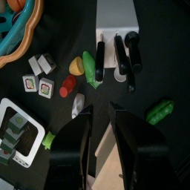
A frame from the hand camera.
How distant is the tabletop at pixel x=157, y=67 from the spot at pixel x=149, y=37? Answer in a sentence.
Measured in 3D, the distance from the spot at pixel x=149, y=37 to the tabletop at pixel x=157, y=67 is 2.6 inches.

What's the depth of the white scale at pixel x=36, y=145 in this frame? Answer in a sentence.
The white scale at pixel x=36, y=145 sits 15.5 inches from the camera.

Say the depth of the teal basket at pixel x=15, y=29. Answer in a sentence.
The teal basket at pixel x=15, y=29 is at a depth of 8.2 inches.

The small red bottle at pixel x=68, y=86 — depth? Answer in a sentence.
The small red bottle at pixel x=68, y=86 lies at roughly 11.9 inches from the camera.

